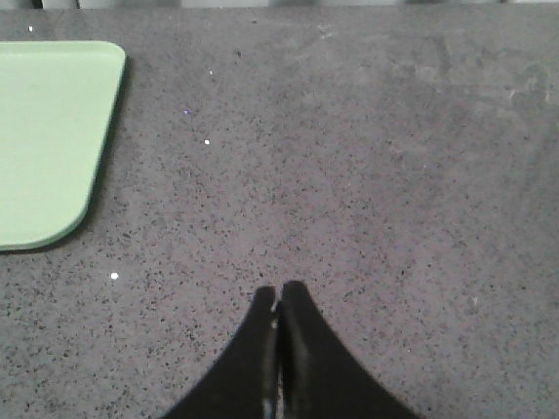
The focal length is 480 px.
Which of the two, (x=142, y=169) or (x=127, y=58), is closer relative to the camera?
(x=142, y=169)

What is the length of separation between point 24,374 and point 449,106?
1.308 ft

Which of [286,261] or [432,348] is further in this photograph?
[286,261]

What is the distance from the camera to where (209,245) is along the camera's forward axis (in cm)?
33.5

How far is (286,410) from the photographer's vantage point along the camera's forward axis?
3.72 inches

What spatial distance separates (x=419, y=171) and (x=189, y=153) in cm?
18.9

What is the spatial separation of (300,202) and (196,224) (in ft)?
0.262

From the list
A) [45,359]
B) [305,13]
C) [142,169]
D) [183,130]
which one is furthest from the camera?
[305,13]

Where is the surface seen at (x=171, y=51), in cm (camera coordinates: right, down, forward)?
(-11.5, -16.8, 50.4)

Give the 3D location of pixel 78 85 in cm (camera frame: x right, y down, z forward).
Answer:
(-19.0, -11.8, 45.2)

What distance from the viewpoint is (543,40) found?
1.786 ft

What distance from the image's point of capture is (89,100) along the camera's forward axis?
0.437 m

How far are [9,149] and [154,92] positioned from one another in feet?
0.441

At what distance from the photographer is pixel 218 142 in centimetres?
40.7

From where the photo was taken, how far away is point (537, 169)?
0.399 meters

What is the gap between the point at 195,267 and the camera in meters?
0.322

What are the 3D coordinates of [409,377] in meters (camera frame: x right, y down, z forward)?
(0.073, 0.095, 0.278)

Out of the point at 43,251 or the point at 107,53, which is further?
the point at 107,53

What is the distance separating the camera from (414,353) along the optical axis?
288 millimetres

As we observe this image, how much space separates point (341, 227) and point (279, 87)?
18.3cm

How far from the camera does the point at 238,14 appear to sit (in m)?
0.567

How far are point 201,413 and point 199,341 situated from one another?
0.229m

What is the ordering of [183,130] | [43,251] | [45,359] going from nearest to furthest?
[45,359], [43,251], [183,130]
